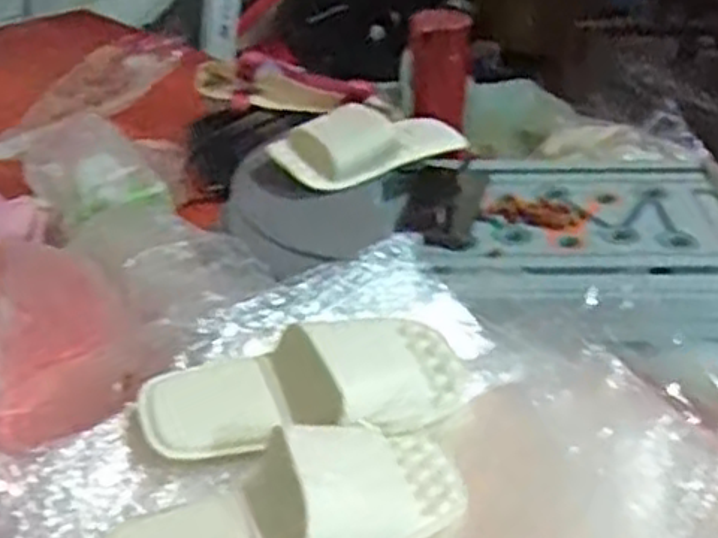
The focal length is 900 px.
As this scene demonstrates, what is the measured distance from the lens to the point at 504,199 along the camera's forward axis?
0.912 m

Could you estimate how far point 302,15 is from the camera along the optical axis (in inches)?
91.41

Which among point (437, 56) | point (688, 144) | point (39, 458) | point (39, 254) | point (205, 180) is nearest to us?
point (39, 458)

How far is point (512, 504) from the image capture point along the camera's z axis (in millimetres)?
576

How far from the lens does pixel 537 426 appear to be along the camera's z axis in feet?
2.056

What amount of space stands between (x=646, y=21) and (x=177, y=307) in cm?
200.9

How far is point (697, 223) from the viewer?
0.865 metres

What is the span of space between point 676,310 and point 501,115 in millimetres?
972

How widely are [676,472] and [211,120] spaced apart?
71.4 centimetres

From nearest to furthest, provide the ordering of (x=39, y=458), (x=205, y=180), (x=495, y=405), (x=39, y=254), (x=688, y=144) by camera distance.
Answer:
(x=39, y=458)
(x=495, y=405)
(x=39, y=254)
(x=205, y=180)
(x=688, y=144)

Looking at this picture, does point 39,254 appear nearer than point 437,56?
Yes

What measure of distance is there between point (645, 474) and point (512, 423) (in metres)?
0.095

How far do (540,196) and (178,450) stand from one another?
0.473 m

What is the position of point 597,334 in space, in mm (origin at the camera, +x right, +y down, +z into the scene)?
(201, 55, 754)

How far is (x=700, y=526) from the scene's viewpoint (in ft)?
1.888

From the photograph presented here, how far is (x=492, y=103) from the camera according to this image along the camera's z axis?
66.59 inches

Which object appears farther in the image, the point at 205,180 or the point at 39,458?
the point at 205,180

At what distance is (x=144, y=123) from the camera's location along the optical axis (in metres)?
1.237

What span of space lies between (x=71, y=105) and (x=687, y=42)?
1744 mm

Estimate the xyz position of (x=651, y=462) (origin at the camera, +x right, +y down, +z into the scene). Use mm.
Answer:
(200, 133, 612)

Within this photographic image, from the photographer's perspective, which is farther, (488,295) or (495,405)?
(488,295)

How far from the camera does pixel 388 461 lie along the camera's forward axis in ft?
1.953

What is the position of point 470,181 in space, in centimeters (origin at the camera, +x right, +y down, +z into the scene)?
(12.4, -9.7, 99.7)
